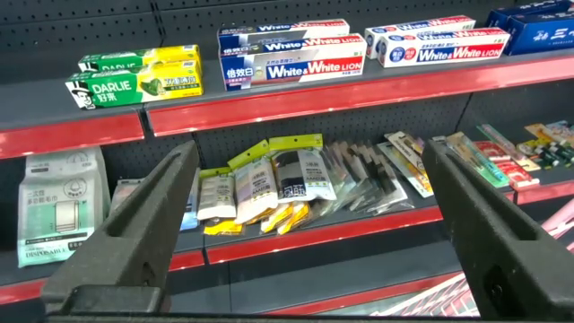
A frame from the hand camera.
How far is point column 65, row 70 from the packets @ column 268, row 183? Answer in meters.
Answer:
0.493
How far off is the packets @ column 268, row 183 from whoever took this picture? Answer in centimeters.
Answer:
78.3
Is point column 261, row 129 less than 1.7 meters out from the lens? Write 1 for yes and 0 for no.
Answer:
1
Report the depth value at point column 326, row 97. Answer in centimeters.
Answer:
48.0
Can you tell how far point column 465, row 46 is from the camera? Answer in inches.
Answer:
19.6
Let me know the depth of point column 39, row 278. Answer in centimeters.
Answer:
70.7
